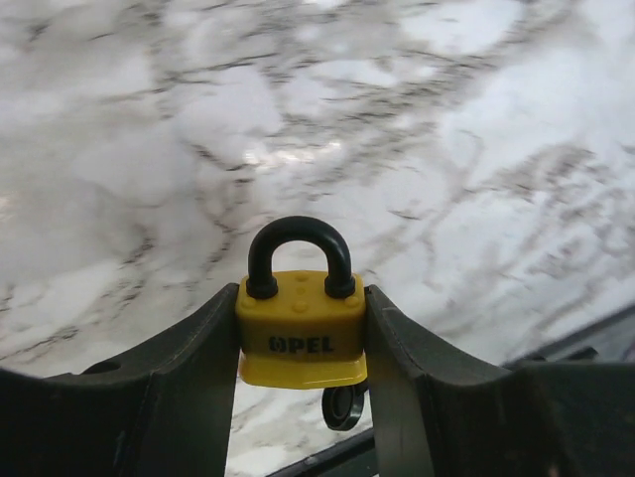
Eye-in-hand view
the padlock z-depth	12 centimeters
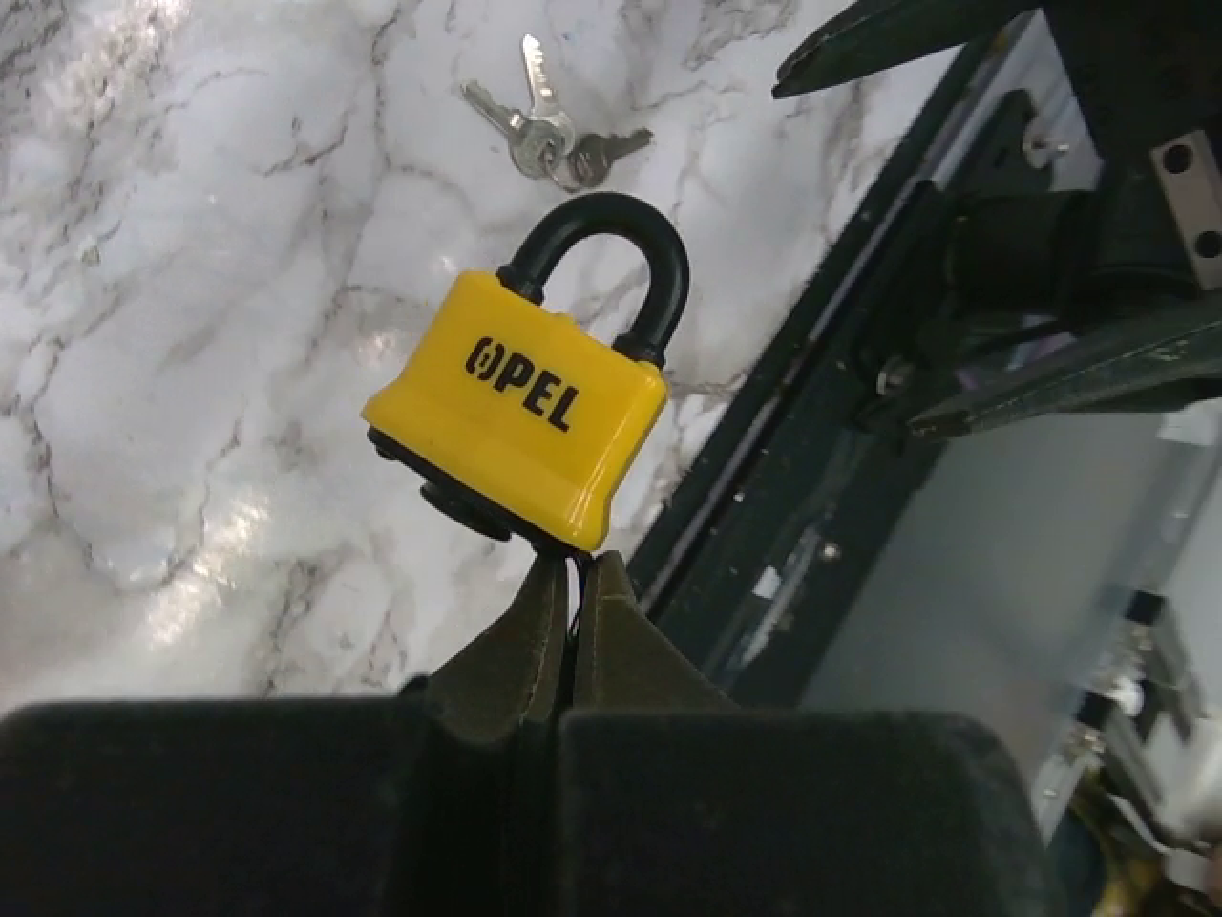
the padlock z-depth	13 centimeters
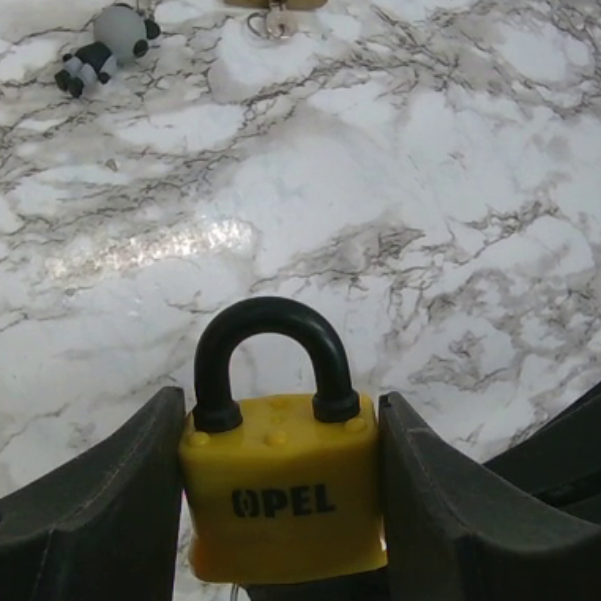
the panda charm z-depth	31 centimeters
